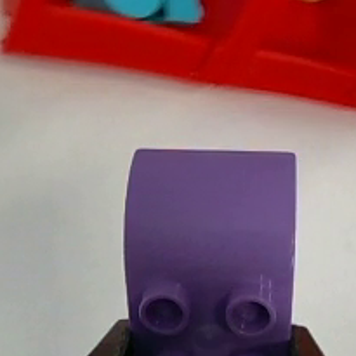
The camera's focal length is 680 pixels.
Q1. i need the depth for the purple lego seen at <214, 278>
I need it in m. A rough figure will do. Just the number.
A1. 0.13

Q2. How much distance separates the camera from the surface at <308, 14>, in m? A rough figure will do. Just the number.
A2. 0.47

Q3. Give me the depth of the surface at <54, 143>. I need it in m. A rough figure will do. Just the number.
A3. 0.36

